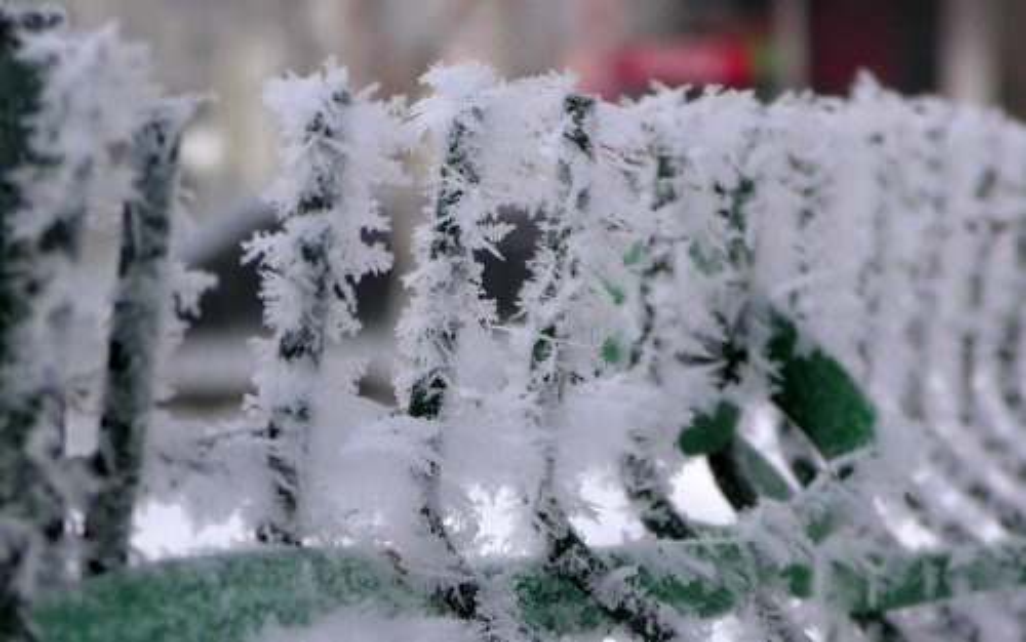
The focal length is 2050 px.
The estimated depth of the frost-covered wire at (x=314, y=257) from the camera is 643mm.
